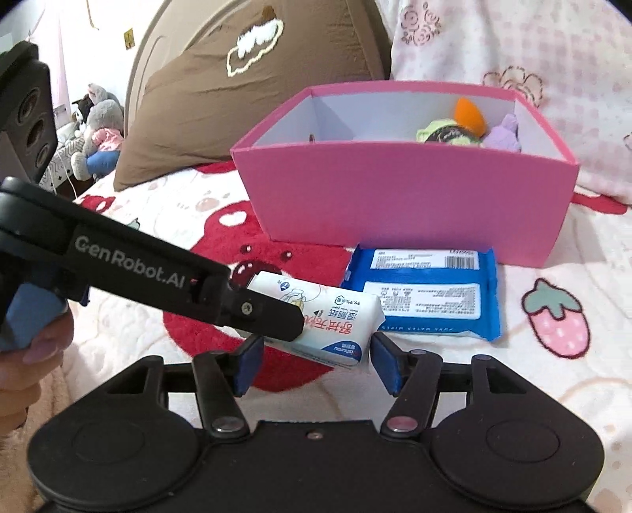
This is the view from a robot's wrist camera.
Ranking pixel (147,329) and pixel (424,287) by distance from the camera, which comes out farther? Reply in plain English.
Pixel (147,329), by depth.
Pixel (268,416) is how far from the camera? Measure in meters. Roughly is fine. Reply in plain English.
Approximately 0.18 m.
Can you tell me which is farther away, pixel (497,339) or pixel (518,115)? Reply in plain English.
Farther: pixel (518,115)
